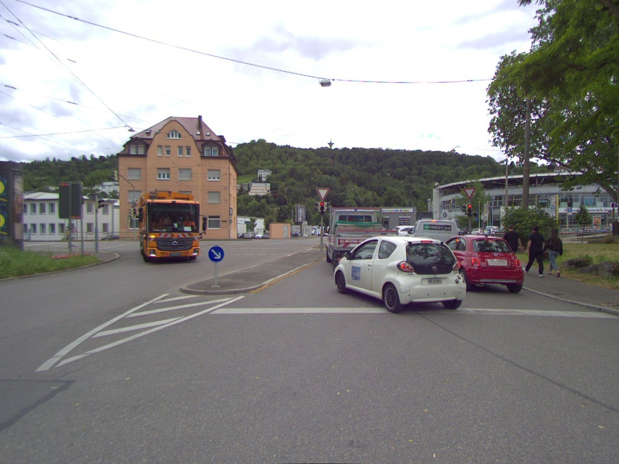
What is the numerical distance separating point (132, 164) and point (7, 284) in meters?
48.3

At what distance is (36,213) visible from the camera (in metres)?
66.2

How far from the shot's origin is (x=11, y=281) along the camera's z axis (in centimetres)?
1237

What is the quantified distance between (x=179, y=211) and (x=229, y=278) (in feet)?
31.3

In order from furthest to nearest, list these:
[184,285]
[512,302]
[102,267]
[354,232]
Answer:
1. [102,267]
2. [354,232]
3. [184,285]
4. [512,302]

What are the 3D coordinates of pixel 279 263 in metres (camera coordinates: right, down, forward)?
(-1.17, 1.19, 14.99)

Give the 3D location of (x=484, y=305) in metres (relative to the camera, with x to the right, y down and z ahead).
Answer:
(3.81, 1.54, 8.17)

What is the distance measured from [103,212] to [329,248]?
216 feet

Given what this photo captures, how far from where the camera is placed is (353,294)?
9.10 meters

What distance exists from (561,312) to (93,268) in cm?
1560

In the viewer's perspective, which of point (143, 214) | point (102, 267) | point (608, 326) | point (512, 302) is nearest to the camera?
point (608, 326)

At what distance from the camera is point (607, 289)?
1029cm

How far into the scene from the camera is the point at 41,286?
1087cm

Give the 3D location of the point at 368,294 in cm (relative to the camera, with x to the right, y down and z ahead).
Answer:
(127, 128, 815)

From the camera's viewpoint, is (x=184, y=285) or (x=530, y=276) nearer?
(x=184, y=285)

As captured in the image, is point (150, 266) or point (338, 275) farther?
point (150, 266)

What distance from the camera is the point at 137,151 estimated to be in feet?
182

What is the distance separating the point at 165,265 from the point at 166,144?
44971 millimetres

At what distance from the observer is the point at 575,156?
2182 centimetres

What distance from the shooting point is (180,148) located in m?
56.1

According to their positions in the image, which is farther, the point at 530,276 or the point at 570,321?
the point at 530,276

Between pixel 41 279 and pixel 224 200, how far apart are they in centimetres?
4527

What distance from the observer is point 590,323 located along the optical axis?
6797 millimetres
